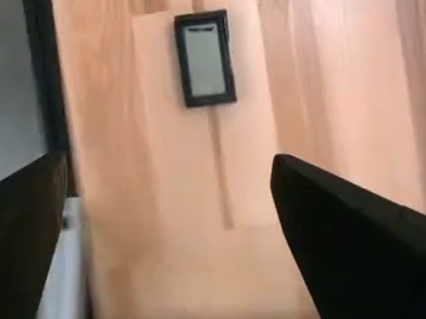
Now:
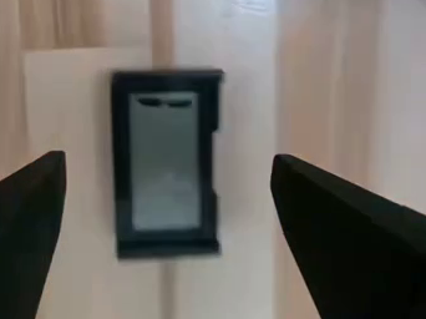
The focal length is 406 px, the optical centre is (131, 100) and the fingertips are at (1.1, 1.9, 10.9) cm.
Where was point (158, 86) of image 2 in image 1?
[196, 21]
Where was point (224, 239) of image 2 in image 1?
[239, 95]
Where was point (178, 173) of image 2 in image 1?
[212, 66]
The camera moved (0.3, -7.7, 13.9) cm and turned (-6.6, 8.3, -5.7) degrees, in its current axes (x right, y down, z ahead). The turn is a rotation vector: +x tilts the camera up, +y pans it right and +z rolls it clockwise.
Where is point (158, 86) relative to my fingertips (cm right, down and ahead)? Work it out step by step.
Match in image 1: (196, 21)
Lens distortion: small
Corrected for the turn = (196, 21) rotated by (6.6, -8.3, 5.7) degrees = (148, -23)
Parallax in y = -23 − 86 = -109 px
Pixels from centre = -23 − 100 = -123 px
Depth = (focal length × move down − pixels from centre × move ahead) / parallax = (406 × (-7.7) − (-123) × 13.9) / (-109) = (-3126.2 − (-1709.7)) / (-109) = -1416.5 / (-109) = 13.0 cm
Right of the camera = (x − centre x) × depth / focal length = (158 − 131) × 13.0 / 406 = 0.9 cm
Down from the camera = (y − centre y) × depth / focal length = (86 − 100) × 13.0 / 406 = -0.4 cm
Offset = (right, down, depth) − fingertips = (0.9, -0.4, 13.0) − (1.1, 1.9, 10.9) = (-0.2, -2.3, 2.1) cm
Would the fingertips close on that exact spot? no
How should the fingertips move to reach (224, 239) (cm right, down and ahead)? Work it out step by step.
Match in image 1: (239, 95)
Lens distortion: small
Corrected for the turn = (239, 95) rotated by (6.6, -8.3, 5.7) degrees = (181, 56)
Parallax in y = 56 − 239 = -183 px
Pixels from centre = 56 − 100 = -44 px
Depth = (focal length × move down − pixels from centre × move ahead) / parallax = (406 × (-7.7) − (-44) × 13.9) / (-183) = (-3126.2 − (-611.6)) / (-183) = -2514.6 / (-183) = 13.7 cm
Right of the camera = (x − centre x) × depth / focal length = (224 − 131) × 13.7 / 406 = 3.1 cm
Down from the camera = (y − centre y) × depth / focal length = (239 − 100) × 13.7 / 406 = 4.7 cm
Offset = (right, down, depth) − fingertips = (3.1, 4.7, 13.7) − (1.1, 1.9, 10.9) = (2.0, 2.8, 2.8) cm
Would the fingertips close on that exact spot? no
